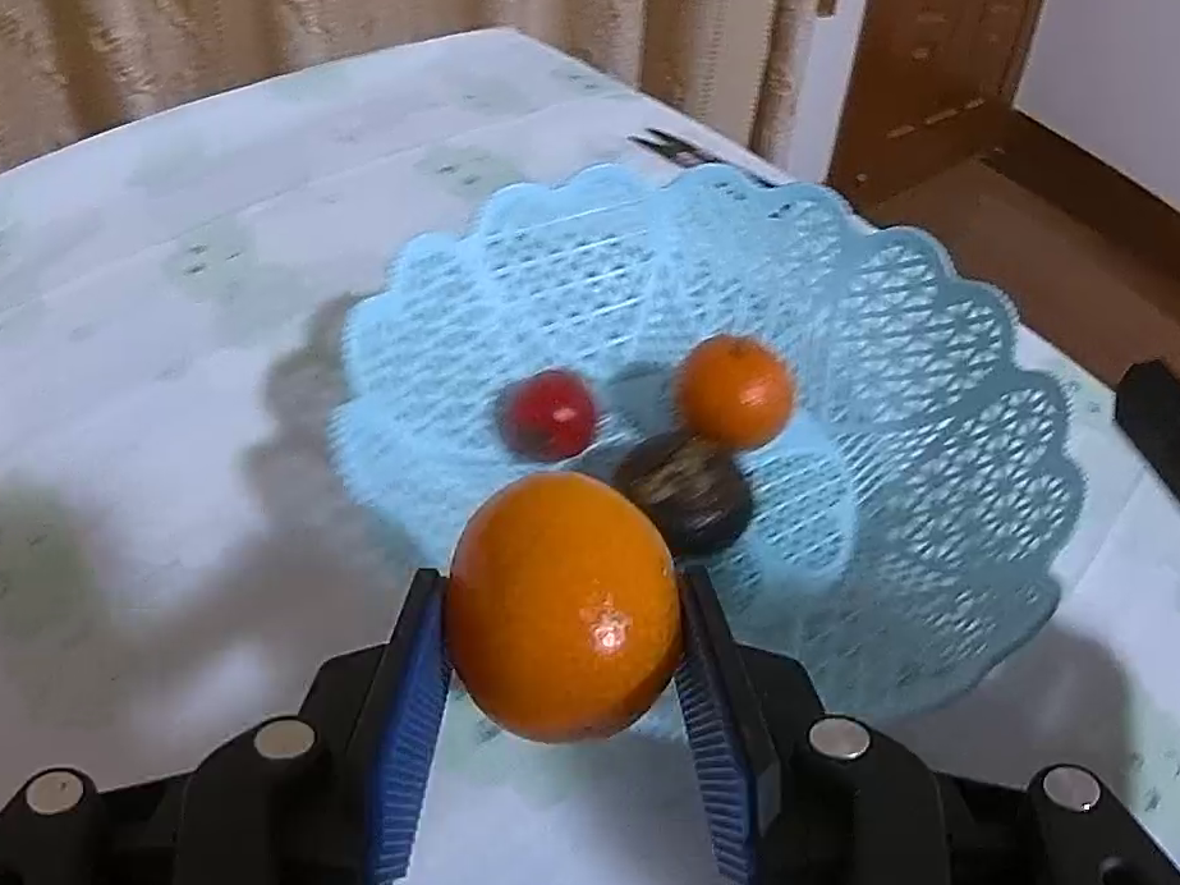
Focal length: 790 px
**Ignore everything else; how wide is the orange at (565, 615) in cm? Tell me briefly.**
The width across the orange at (565, 615) works out to 3.3cm.

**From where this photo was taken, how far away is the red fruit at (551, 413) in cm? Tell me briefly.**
The distance from the camera to the red fruit at (551, 413) is 24.0cm.

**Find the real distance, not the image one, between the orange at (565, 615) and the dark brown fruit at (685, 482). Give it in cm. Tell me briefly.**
The orange at (565, 615) and the dark brown fruit at (685, 482) sit about 12.3cm from each other.

